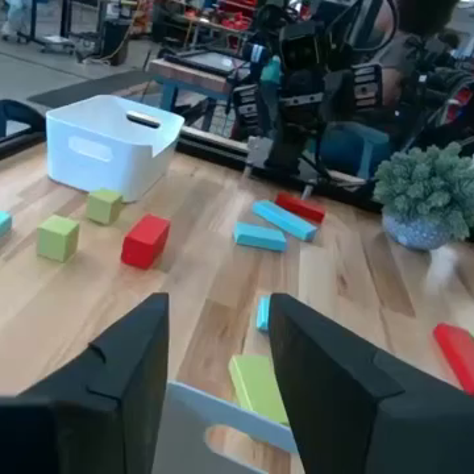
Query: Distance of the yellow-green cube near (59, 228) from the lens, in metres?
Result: 0.389 metres
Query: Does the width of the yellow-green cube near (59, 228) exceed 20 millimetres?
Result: Yes
